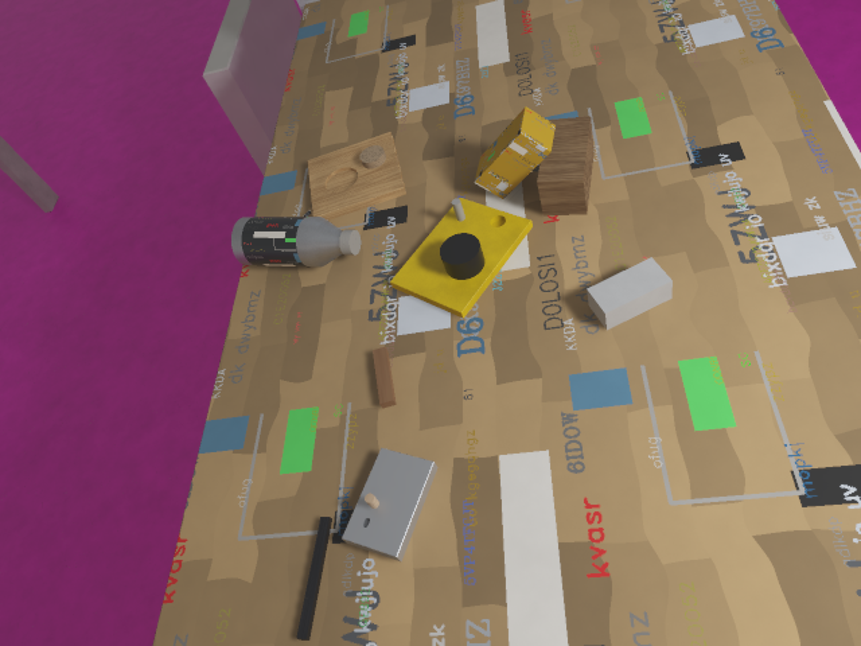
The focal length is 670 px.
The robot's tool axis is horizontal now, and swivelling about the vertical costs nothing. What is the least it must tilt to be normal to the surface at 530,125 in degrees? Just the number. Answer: 46
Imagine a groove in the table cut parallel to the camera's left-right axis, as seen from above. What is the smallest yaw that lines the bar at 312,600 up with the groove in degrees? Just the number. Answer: 84
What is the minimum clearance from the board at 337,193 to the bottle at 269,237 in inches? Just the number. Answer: 1.2
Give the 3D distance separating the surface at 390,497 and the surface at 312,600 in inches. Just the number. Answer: 4.3
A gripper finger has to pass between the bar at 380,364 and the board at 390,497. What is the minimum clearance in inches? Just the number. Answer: 2.0
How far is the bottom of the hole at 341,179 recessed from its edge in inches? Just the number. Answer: 0.2
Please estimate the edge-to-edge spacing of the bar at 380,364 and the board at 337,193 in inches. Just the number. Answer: 9.3
